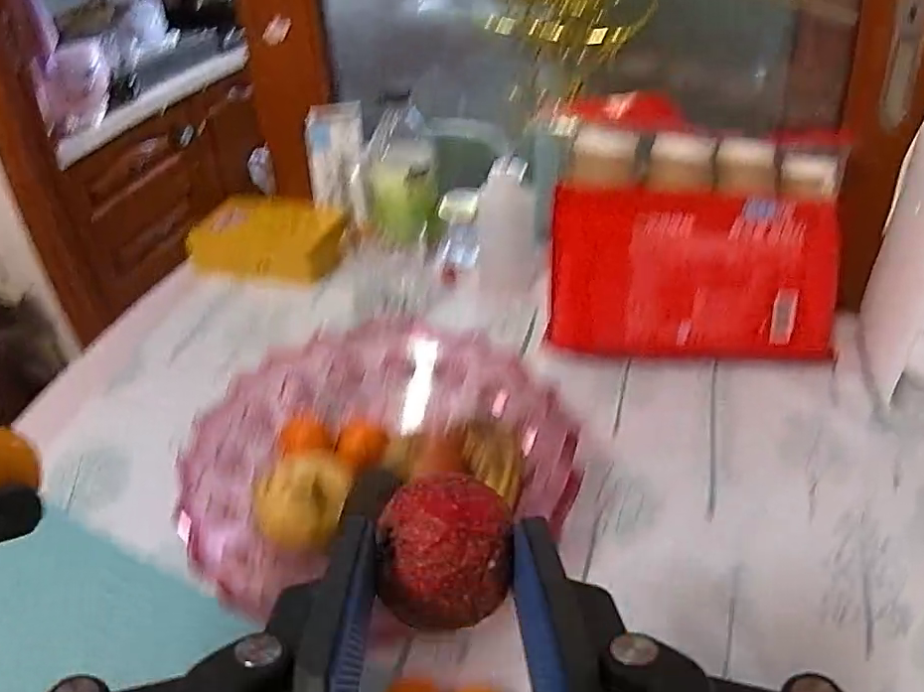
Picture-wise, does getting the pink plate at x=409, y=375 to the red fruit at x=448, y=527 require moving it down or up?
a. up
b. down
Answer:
b.
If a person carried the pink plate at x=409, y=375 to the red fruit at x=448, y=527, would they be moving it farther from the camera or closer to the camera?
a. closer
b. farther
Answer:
a.
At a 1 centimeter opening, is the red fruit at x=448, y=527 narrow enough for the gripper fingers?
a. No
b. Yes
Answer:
a.
